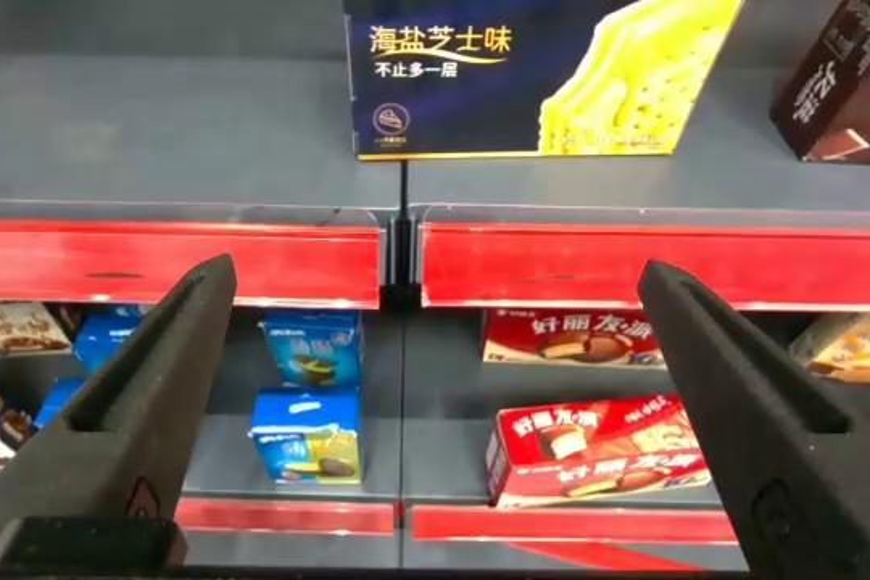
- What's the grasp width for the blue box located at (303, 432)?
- The blue box located at (303, 432): about 10.2 centimeters.
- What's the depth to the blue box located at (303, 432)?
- Around 49.8 centimeters.
